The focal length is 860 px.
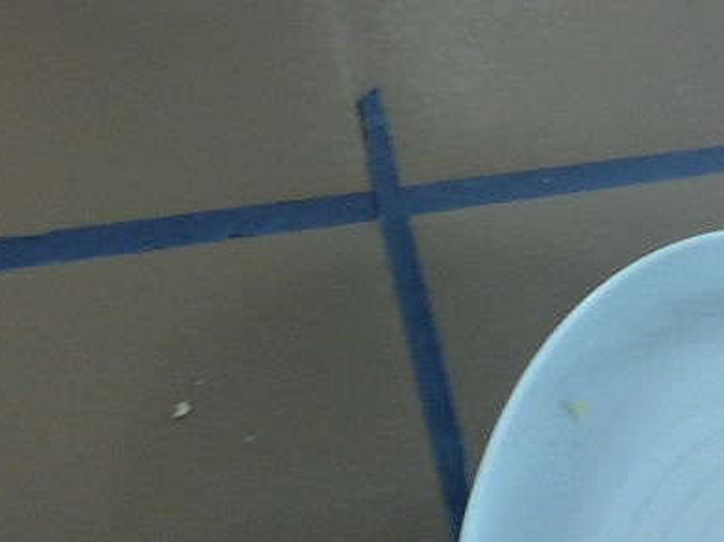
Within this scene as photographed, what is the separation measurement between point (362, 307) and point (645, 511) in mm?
95

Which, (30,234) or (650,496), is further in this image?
(30,234)

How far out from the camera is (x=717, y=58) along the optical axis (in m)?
0.312

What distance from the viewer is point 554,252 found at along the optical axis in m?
0.269

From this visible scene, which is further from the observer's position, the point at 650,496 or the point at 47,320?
the point at 47,320

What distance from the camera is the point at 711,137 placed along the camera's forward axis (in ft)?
0.980

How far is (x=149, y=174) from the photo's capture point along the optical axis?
0.824 ft

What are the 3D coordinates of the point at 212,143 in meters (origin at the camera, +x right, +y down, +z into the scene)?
(-0.045, -0.038, 0.259)

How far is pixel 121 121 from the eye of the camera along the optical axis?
25.5 cm

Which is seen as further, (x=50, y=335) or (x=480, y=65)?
(x=480, y=65)

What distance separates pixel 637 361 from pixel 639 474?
2.5 cm

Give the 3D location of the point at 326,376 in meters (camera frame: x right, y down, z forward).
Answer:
(-0.010, 0.029, 0.240)

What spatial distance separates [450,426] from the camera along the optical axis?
24.2 cm

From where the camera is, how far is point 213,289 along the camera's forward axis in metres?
0.243

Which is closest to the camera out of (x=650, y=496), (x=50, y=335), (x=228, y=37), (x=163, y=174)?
(x=650, y=496)

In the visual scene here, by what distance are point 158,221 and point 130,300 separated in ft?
0.080

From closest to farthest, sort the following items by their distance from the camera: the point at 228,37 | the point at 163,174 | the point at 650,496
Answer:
1. the point at 650,496
2. the point at 163,174
3. the point at 228,37

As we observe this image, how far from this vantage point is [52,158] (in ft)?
0.811

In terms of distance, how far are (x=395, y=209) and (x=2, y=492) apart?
130 millimetres

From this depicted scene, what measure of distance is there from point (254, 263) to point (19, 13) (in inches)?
4.21

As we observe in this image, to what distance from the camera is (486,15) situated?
297mm

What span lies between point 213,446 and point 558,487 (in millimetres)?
90

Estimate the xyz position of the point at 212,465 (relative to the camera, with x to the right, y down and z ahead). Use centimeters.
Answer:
(-3.8, 4.9, 22.6)
